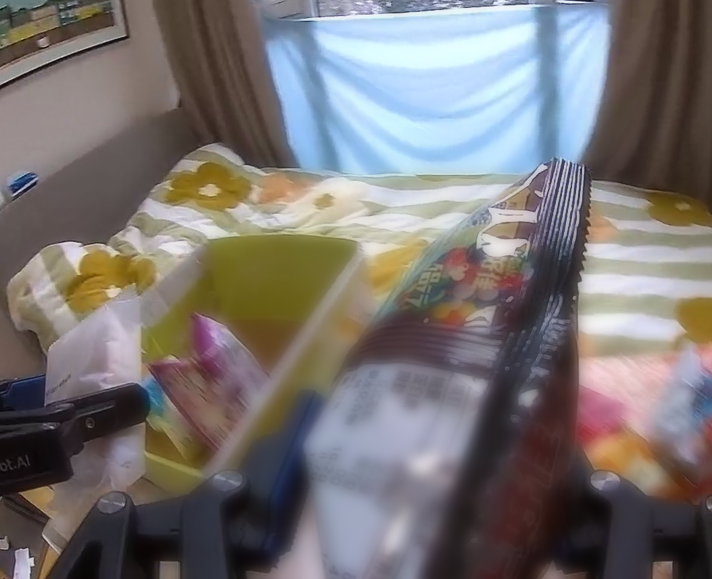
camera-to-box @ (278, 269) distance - 53.8 centimetres.
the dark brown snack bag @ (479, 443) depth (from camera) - 7.4 centimetres.
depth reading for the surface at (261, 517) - 7.5 centimetres.
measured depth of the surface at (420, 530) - 6.6 centimetres.
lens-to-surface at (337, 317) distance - 39.5 centimetres.
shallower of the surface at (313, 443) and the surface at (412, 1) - The surface at (313, 443).
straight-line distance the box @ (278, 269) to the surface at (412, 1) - 130.8 centimetres.
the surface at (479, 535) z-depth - 6.6 centimetres.
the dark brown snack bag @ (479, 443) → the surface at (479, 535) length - 1.9 centimetres.
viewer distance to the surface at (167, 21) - 135.5 centimetres.
